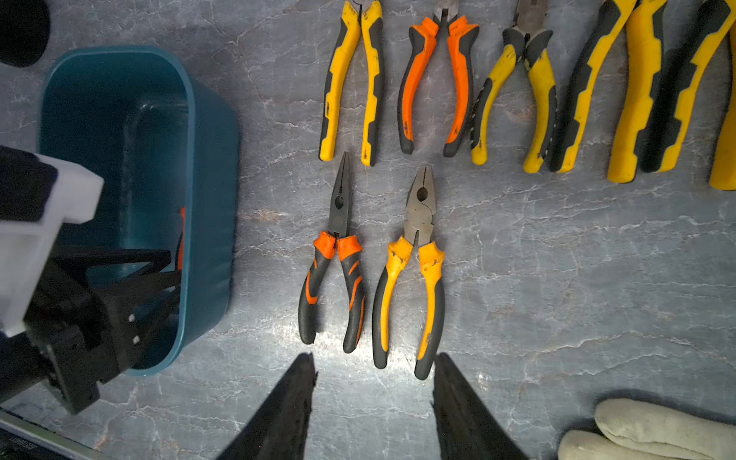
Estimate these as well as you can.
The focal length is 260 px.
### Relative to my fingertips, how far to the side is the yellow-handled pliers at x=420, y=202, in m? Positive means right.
+0.040

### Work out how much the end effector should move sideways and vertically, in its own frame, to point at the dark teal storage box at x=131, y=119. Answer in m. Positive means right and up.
-0.260, +0.058

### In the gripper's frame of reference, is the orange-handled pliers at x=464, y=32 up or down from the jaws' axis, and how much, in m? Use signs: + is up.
+0.121

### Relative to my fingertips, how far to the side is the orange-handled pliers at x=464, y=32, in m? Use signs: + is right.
+0.069

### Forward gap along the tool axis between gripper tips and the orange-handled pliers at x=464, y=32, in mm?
171

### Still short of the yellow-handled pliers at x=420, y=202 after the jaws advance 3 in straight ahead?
yes

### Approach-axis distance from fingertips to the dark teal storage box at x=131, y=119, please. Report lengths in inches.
9.1

